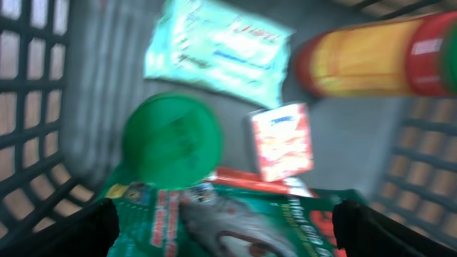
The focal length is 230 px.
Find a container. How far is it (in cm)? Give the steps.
Location: (372, 59)
Edges: (376, 22), (376, 95)
Size in pixels = 95 - 22 = 73 px
Real size ≈ 4.8 cm
Depth = focal length · real size / size in pixels = 230 · 4.8 / 73 = 15.1 cm
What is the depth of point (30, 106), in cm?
15.8
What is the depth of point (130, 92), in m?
0.216
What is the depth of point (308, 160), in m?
0.245
